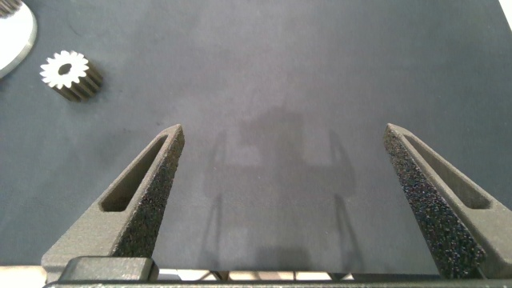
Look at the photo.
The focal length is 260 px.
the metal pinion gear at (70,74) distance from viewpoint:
24.1 cm
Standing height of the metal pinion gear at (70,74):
2.6 cm
